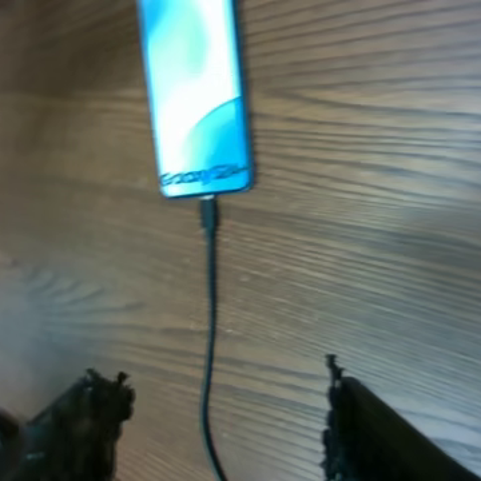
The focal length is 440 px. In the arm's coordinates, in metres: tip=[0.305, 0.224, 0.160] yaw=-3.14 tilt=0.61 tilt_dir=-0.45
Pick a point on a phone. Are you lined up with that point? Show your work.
Phone: pixel (189, 38)
Spot straight below the gripper: (396, 258)
Offset right in the image ≈ -0.135 m
Offset up in the image ≈ 0.130 m
Image right, in the arm's axes = (cos(yaw), sin(yaw)) = (cos(-3.14), sin(-3.14)) = (-1.000, -0.002)
Image up, in the arm's axes = (-sin(yaw), cos(yaw)) = (0.002, -1.000)
Move = offset right · image right + offset up · image up = -0.135 · (-1.000, -0.002) + 0.130 · (0.002, -1.000) = (0.135, -0.130) m
Target = tip + move = (0.305, 0.224) + (0.135, -0.130) = (0.440, 0.094) m
Length of the move = √(0.135² + (-0.130)²) = 0.187 m
Lined up (within 0.02 m)? 0.187 ≥ 0.02, so no
